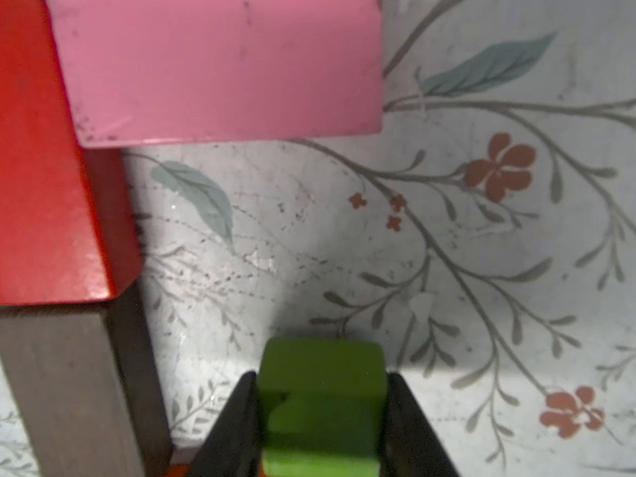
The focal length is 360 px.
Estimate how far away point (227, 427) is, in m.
0.074
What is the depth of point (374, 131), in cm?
7.2
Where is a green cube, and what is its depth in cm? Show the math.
Location: (321, 377)
Endpoints: (261, 406), (383, 413)
Apparent size = sqrt((383 - 261)^2 + (413 - 406)^2) = 122 px
Real size ≈ 2.7 cm
Depth = focal length * real size / apparent size = 360 * 2.7 / 122 = 8.0 cm
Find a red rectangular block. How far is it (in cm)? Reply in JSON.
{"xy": [45, 196], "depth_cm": 7.7}
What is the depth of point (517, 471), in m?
0.116
